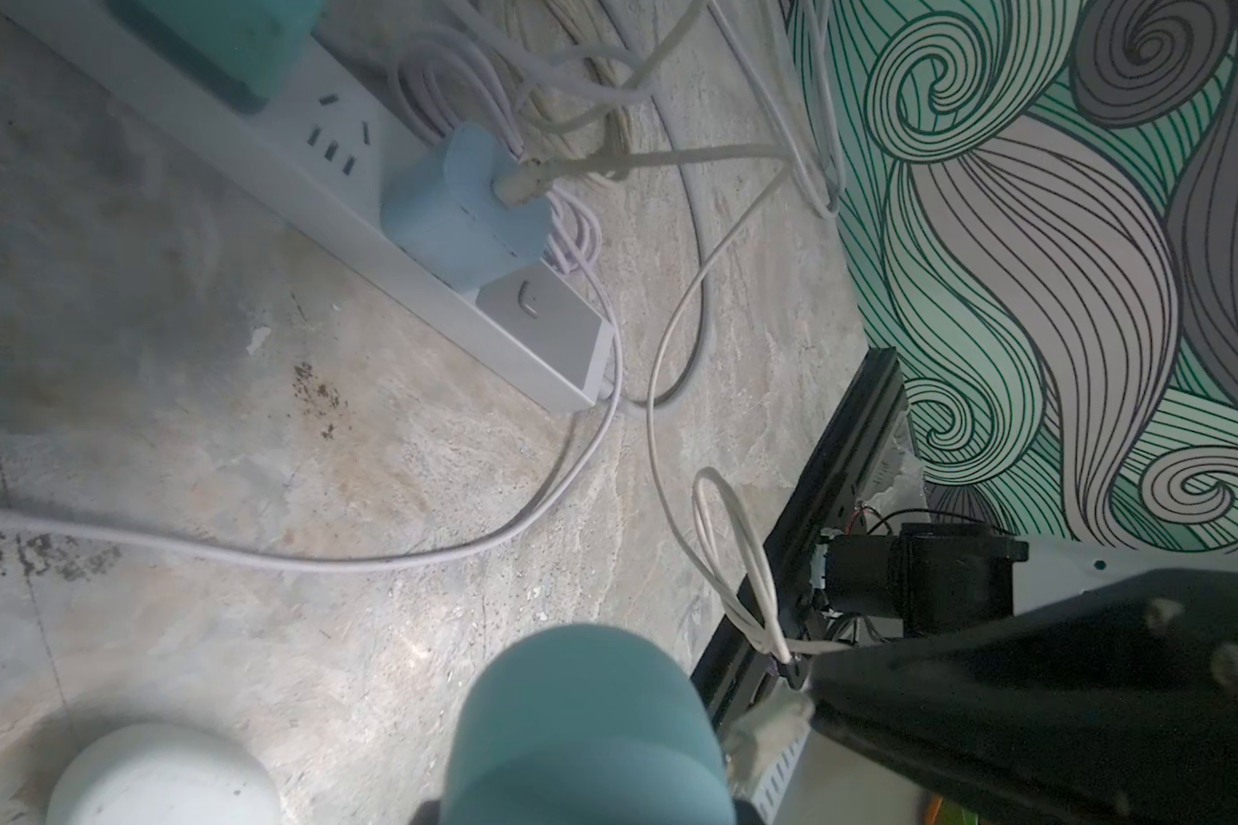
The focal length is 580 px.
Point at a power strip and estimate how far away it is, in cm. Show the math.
Pixel: (322, 149)
Edges: (258, 198), (349, 74)
Span in pixels = √((349 − 258)² + (198 − 74)²) = 154 px
Actual span ≈ 5.1 cm
Depth = focal length × actual span / span in pixels = 580 × 5.1 / 154 = 19.2 cm
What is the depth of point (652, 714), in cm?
7.8
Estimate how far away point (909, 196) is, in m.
0.572
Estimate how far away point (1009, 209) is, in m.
0.537
